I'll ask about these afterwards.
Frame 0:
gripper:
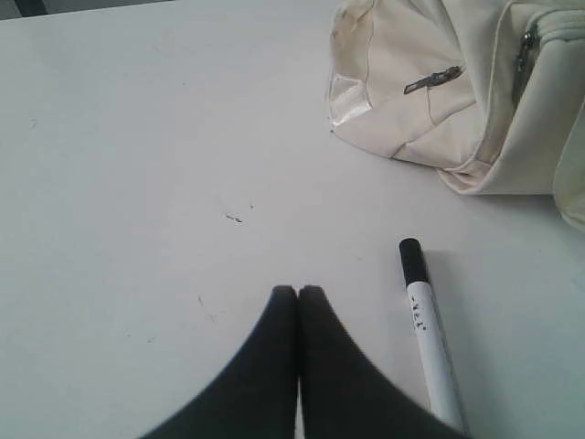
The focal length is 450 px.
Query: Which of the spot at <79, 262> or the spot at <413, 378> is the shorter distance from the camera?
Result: The spot at <413, 378>.
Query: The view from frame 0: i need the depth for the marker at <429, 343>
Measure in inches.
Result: 8.6 in.
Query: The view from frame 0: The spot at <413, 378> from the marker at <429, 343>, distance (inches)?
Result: 0.7 in.
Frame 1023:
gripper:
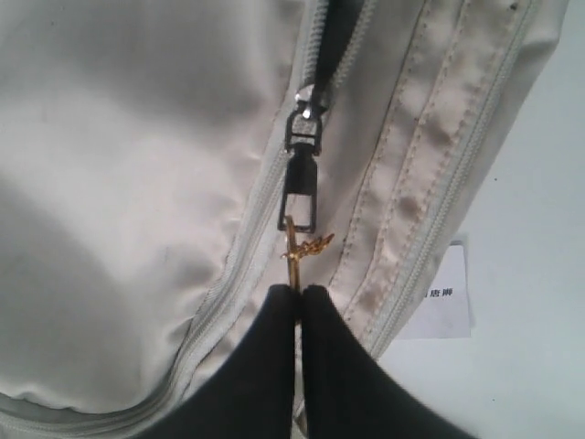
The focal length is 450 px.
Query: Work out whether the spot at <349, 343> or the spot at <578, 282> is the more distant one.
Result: The spot at <578, 282>.
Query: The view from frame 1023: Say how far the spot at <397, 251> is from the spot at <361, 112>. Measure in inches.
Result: 2.1 in.
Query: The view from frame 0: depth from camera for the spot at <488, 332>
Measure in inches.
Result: 9.2 in.
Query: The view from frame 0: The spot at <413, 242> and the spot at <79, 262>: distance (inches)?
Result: 8.5 in.
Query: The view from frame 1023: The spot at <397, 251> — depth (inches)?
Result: 6.6 in.
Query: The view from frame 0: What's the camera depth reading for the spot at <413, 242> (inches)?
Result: 10.6 in.
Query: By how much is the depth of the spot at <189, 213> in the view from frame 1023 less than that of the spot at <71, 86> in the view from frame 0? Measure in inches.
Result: 11.7 in.
